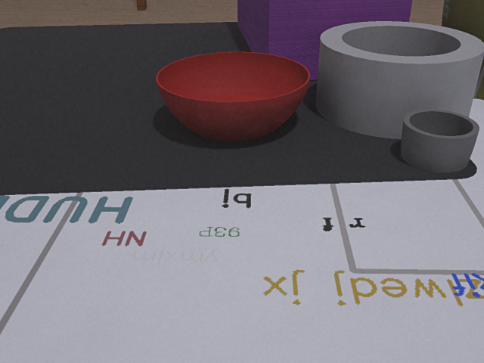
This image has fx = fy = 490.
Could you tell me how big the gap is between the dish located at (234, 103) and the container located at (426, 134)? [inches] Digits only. 2.4
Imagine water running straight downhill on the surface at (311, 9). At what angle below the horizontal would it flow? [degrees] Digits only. 90
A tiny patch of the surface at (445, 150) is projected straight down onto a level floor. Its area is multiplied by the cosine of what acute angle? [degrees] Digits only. 87
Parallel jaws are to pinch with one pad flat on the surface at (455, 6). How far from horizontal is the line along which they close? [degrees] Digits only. 3
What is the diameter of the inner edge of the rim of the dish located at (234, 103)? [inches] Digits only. 3.8
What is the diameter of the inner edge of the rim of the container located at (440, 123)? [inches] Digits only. 1.3
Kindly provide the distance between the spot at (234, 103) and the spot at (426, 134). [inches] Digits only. 4.2
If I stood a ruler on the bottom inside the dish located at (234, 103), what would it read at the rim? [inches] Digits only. 1.1
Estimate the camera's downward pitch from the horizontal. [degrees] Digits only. 31
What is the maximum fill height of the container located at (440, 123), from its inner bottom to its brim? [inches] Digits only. 0.6
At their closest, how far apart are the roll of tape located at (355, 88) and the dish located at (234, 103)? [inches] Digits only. 0.4
